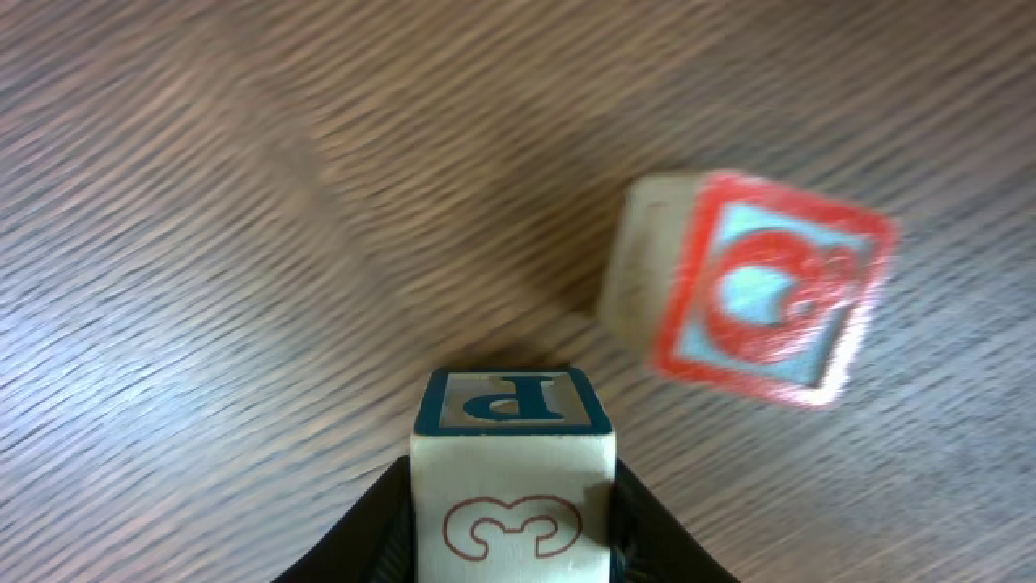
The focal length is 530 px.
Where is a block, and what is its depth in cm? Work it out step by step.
Location: (512, 438)
Edge pixels: (411, 475), (614, 475)
Size in pixels = 614 − 411 = 203 px
Real size ≈ 2.9 cm
Depth = focal length × real size ÷ size in pixels = 530 × 2.9 ÷ 203 = 7.6 cm
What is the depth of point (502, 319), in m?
0.101
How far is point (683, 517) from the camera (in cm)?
11.3
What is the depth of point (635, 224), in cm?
9.1
